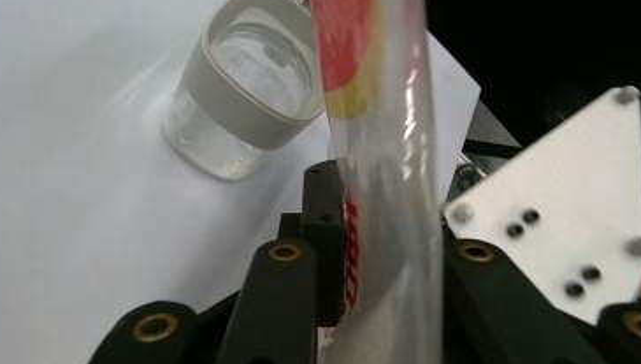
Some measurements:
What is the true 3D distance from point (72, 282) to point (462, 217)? Around 21.0 cm.
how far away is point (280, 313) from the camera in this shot Roughly 6.0 cm from the viewpoint.
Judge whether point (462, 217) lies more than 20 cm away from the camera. no
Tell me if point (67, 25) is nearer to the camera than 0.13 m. no
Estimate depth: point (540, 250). 10.8 cm or so.
